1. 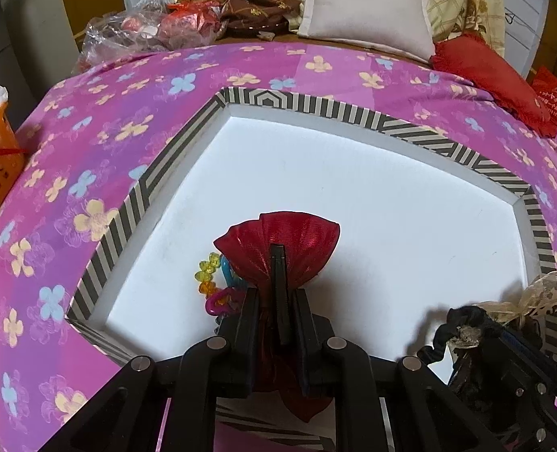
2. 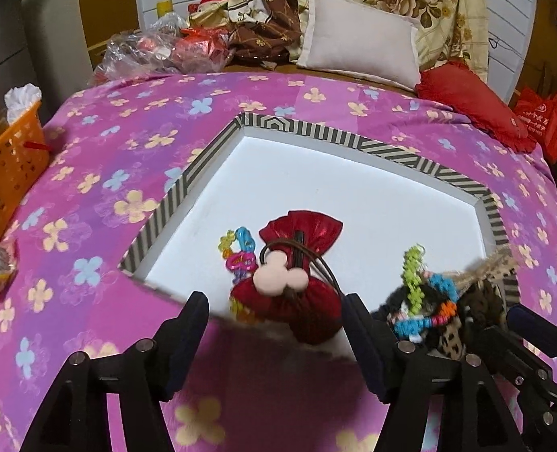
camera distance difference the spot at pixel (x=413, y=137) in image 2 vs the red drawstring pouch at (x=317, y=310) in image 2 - 18.5 cm
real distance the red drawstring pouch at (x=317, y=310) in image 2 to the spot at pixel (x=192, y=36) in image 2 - 82.7 cm
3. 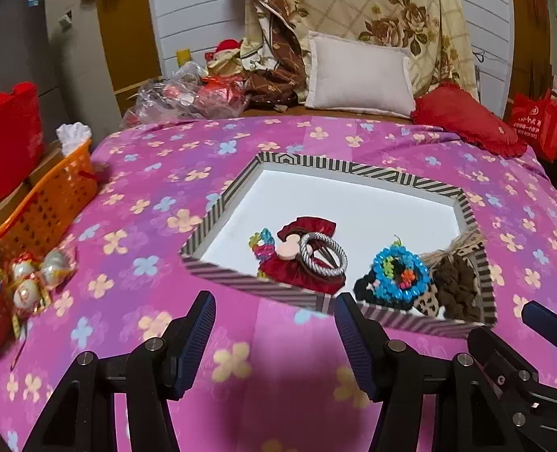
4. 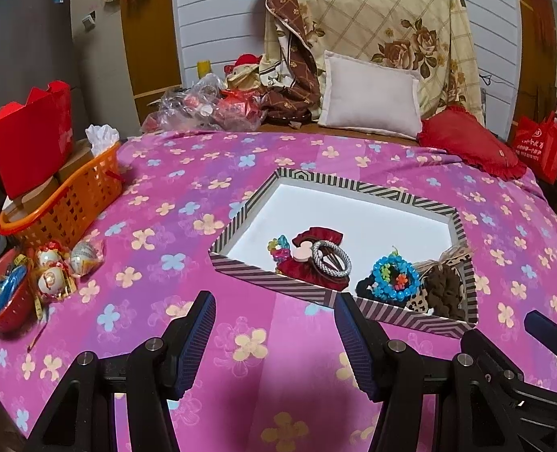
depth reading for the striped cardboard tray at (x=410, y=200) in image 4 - 37.4 cm
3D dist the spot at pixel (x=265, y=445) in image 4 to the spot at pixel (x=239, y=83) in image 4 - 109.8 cm
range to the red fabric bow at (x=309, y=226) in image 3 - 28.4 cm
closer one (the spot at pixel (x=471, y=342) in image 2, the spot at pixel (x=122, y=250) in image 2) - The spot at pixel (x=471, y=342) in image 2
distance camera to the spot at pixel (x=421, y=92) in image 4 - 83.1 cm
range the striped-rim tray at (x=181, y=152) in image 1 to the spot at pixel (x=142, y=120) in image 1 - 13.8 cm
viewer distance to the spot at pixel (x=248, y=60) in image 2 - 62.8 cm
